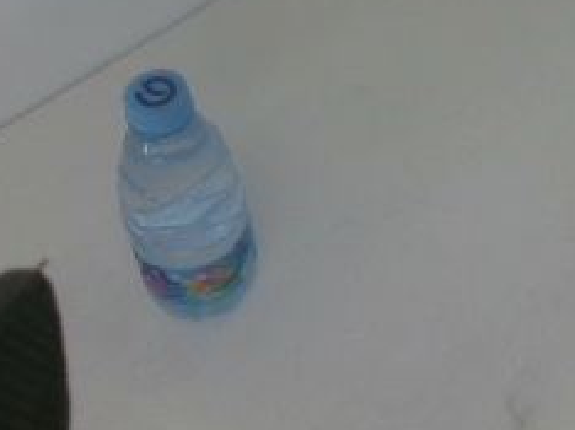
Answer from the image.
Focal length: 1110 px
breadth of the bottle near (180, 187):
6.2 centimeters
